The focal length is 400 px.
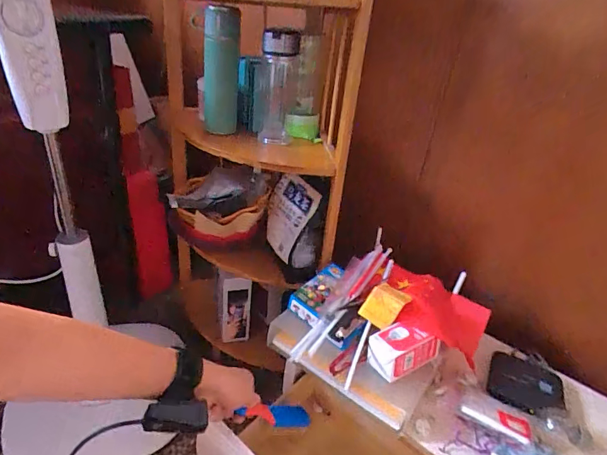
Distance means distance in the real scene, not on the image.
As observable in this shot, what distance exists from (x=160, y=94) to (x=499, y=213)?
0.92 metres

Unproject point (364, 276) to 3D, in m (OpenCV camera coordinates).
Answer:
(0.110, 0.092, 0.749)

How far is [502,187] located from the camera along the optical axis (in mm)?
930

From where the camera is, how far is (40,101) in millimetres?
543

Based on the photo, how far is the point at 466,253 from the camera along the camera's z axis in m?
1.03

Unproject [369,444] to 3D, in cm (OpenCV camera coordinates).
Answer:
(11.8, 39.9, 74.7)

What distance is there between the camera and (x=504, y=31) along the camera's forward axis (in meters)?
0.65

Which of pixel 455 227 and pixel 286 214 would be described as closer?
pixel 286 214

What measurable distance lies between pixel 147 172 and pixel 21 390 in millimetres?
804

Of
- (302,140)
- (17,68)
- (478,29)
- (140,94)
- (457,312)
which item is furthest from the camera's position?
(140,94)

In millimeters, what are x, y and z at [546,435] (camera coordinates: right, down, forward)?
(344, 298, 599)

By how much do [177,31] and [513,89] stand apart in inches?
25.40

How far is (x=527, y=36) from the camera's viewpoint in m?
0.65

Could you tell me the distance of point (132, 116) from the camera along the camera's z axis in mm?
975

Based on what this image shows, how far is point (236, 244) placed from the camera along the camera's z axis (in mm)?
866

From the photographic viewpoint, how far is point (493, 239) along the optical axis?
987 mm

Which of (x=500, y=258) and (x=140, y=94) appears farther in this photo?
(x=140, y=94)

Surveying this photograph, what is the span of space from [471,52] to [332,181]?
1.063 feet

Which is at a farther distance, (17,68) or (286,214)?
(286,214)

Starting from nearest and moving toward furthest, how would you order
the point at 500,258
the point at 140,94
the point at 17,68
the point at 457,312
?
the point at 17,68 → the point at 457,312 → the point at 500,258 → the point at 140,94

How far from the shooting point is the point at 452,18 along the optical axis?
66.7 centimetres

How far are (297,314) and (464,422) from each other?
0.30 metres

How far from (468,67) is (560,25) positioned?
5.88 inches
